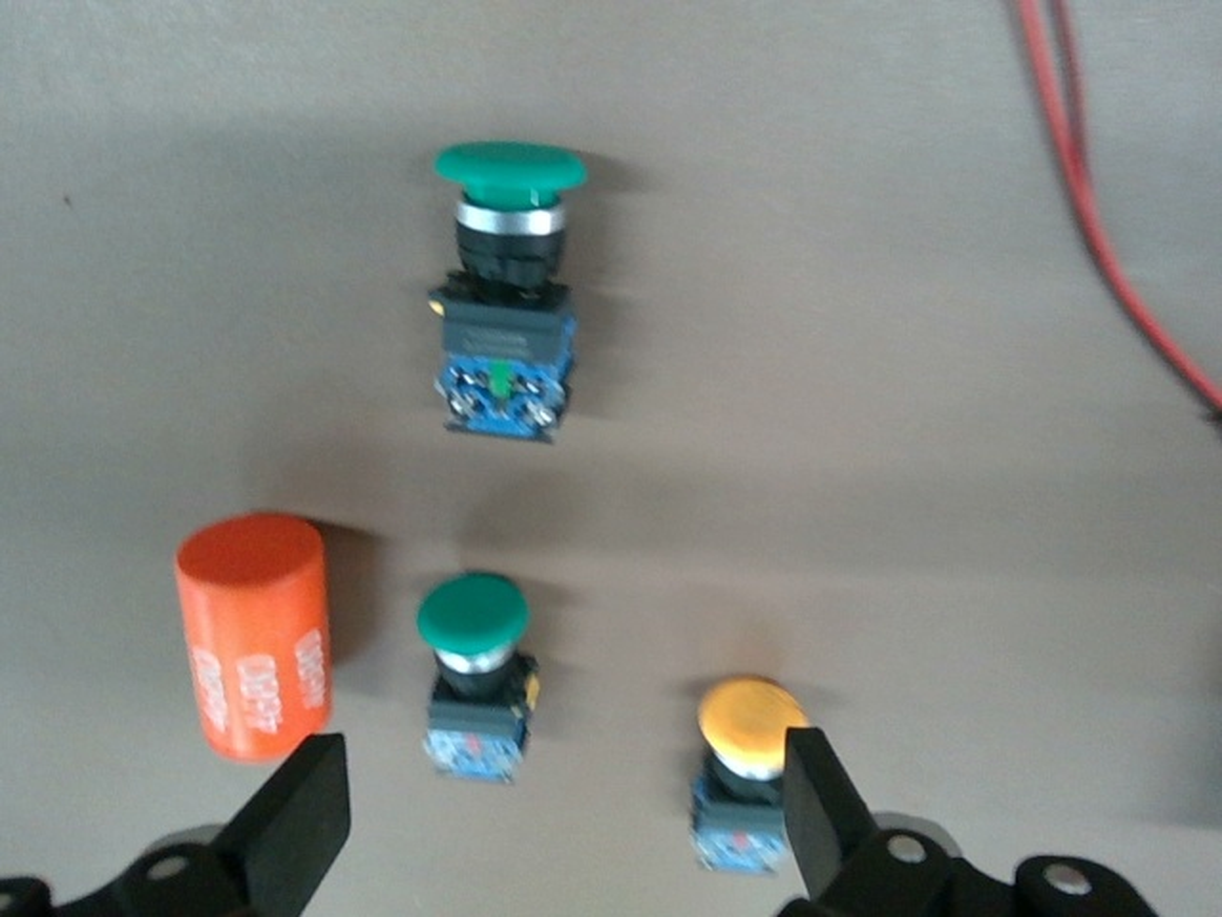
The true length of the green-capped button at pixel x=503, y=172, not its pixel size, is 36 millimetres.
The physical length of the orange cylinder comes to roughly 88 millimetres.
